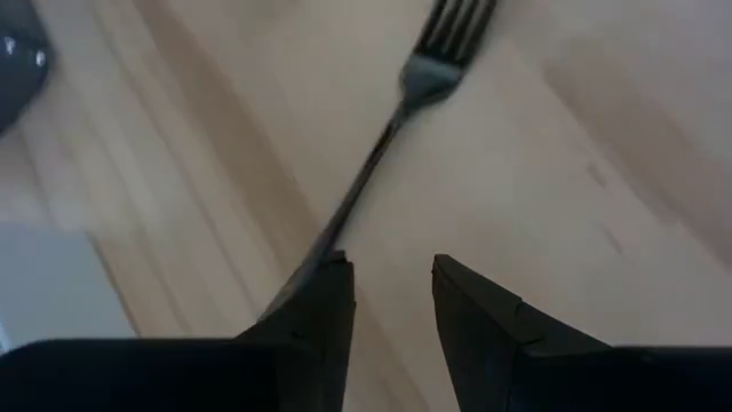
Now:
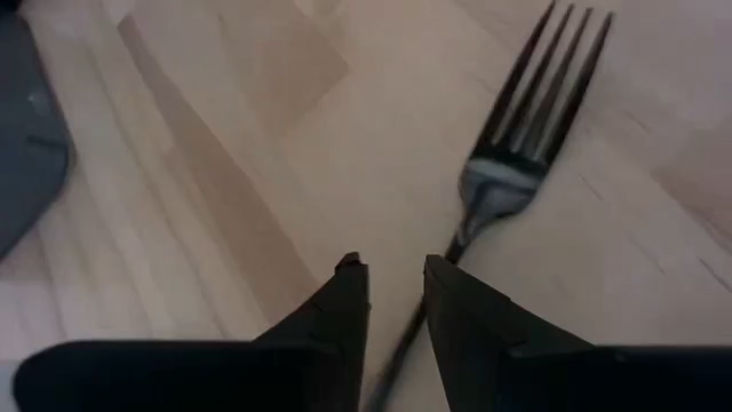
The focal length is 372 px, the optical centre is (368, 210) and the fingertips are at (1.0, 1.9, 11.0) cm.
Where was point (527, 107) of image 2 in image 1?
[454, 17]
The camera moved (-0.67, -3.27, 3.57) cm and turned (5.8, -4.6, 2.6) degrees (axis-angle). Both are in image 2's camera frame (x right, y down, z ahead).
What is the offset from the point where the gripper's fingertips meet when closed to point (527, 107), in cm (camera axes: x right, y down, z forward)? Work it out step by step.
In image 1: (454, 17)
Lens distortion: small
Without the rotation = (454, 17) rotated by (-5.8, 4.6, -2.6) degrees = (473, 55)
Shift in x = 473 - 527 = -54 px
Pixels from centre = 473 - 368 = 105 px
Depth = (focal length * move right - pixels from centre * move ahead) / shift = (372 * (-0.67) - 105 * 3.57) / (-54) = (-249.24 - 374.85) / (-54) = -624.09 / (-54) = 11.6 cm
Right of the camera = (x - centre x) * depth / focal length = (527 - 368) * 11.6 / 372 = 5.0 cm
Down from the camera = (y - centre y) * depth / focal length = (107 - 210) * 11.6 / 372 = -3.2 cm
From the fingertips = (right, down, depth) - fingertips = (5.0, -3.2, 11.6) - (1.0, 1.9, 11.0) = (4.0, -5.1, 0.6) cm
Between the fingers? no
